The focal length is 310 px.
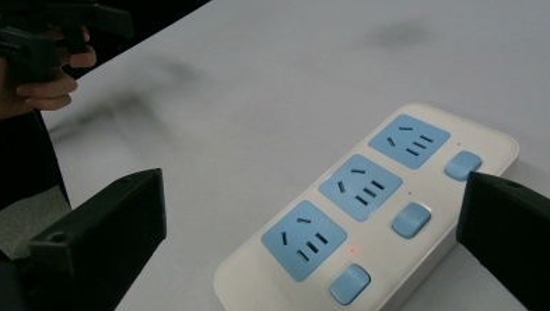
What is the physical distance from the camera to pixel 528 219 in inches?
2.59

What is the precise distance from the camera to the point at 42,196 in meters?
1.620

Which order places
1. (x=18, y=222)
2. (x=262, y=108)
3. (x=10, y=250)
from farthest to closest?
(x=18, y=222) → (x=10, y=250) → (x=262, y=108)

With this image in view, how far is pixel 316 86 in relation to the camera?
0.949ft

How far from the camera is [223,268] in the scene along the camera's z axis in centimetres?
15.9

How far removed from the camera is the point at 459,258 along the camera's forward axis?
15.2cm

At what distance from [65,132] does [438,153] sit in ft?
1.434

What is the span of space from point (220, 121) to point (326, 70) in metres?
0.117

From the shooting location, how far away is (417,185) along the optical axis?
155mm

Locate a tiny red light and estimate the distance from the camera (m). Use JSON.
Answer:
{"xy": [353, 251], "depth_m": 0.143}

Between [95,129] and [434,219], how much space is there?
15.24 inches

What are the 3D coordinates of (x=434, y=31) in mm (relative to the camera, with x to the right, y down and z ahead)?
(153, -119, 287)

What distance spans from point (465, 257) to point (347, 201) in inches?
2.53

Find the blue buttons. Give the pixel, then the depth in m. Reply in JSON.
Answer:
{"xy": [409, 219], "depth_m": 0.143}

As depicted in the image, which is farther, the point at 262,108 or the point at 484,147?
the point at 262,108

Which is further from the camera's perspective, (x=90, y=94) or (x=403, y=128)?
(x=90, y=94)

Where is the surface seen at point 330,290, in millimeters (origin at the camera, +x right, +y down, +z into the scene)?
(25, 60, 134)

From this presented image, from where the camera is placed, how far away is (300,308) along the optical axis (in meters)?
0.134

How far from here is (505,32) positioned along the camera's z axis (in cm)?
25.2
